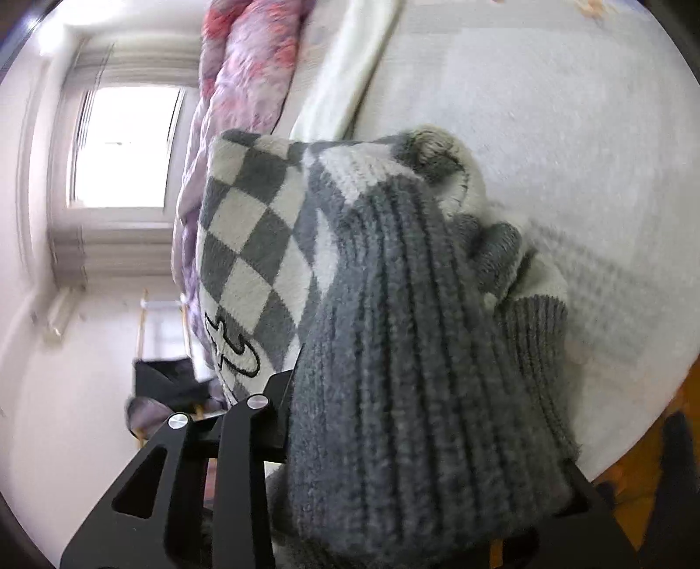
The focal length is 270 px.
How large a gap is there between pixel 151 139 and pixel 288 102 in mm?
2867

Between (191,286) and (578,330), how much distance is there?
1282mm

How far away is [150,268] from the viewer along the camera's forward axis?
2619 millimetres

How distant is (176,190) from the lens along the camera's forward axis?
7.910 ft

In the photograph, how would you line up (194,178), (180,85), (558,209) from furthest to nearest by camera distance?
(180,85) → (194,178) → (558,209)

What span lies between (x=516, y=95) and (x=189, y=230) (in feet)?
3.770

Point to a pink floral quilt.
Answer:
(245,88)

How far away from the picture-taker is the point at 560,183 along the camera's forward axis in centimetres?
10.1

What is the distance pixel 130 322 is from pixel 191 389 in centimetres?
164.4

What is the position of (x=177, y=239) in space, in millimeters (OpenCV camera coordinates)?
(-892, -226, 1148)

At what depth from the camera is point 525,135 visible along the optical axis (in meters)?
0.113

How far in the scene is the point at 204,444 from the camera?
0.206 feet

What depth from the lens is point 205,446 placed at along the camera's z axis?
0.063 meters

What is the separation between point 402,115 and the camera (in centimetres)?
20.0

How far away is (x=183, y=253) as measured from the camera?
1081 mm

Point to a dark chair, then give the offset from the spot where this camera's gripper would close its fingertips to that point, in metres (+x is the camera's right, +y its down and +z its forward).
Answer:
(166,381), offset (-1.309, 0.654, 1.336)

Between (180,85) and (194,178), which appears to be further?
(180,85)

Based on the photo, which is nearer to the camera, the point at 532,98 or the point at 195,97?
the point at 532,98

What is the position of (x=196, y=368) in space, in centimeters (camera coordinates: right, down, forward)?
(-118.5, 64.4, 171.5)

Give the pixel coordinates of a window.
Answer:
(127, 145)
